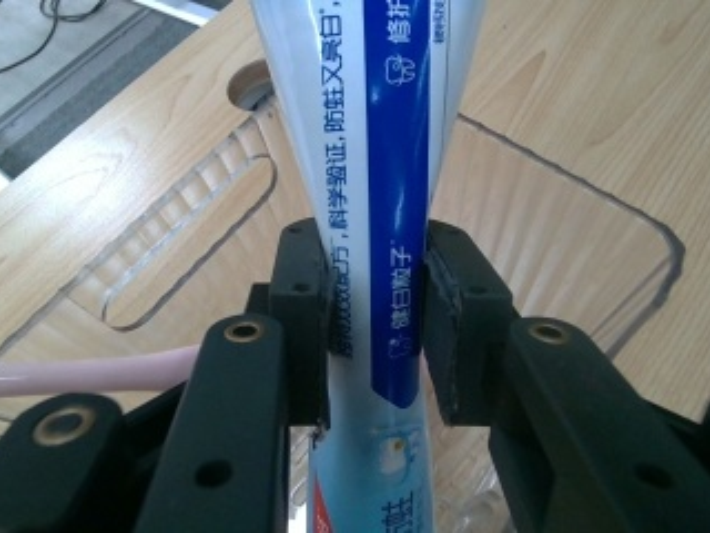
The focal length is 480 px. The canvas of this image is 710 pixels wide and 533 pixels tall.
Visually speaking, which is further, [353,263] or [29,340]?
[29,340]

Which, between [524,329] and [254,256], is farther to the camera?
[254,256]

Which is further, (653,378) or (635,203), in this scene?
(635,203)

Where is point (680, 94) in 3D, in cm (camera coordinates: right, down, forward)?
(16.7, -8.8, 25.1)

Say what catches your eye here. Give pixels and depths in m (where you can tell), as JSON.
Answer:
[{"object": "clear plastic bin", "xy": [580, 223]}, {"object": "toothpaste tube", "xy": [391, 223], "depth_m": 0.088}, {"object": "pink toothbrush", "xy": [69, 374]}]

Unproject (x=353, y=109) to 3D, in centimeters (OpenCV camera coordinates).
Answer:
(0.0, -2.7, 8.4)

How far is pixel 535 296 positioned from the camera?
0.203 m

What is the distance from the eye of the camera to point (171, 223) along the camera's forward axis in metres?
0.245

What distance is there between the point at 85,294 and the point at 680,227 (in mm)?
274

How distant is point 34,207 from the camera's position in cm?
26.2

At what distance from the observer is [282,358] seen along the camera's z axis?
0.070 meters

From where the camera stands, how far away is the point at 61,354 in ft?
0.702

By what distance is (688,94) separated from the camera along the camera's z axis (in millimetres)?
251

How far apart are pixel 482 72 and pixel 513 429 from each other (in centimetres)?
24.7

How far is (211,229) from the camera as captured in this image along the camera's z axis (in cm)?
24.0

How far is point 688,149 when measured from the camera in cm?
23.3

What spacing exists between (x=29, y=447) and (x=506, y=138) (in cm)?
24.2

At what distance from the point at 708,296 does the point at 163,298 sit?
0.233 metres
